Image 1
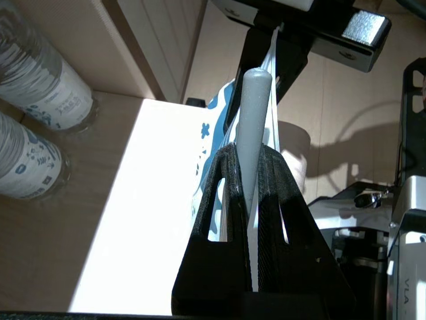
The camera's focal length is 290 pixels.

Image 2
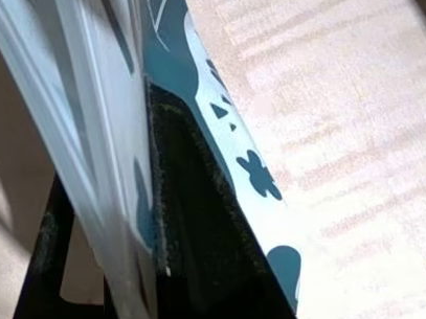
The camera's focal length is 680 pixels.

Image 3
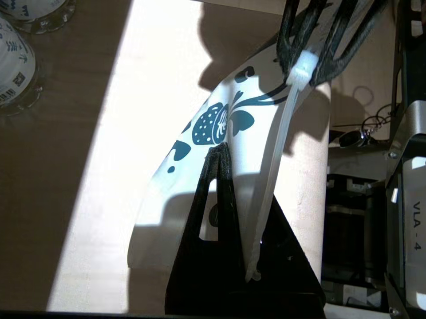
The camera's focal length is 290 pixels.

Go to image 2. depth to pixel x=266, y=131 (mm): 267
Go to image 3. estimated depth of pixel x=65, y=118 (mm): 244
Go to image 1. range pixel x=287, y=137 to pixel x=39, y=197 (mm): 282
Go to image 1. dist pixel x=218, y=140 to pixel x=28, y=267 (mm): 260
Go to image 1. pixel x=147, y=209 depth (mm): 315
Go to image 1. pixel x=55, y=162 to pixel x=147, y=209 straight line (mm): 107
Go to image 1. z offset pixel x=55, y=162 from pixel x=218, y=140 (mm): 106
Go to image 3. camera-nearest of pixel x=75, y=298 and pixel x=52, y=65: pixel x=75, y=298
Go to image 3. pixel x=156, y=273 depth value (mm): 216
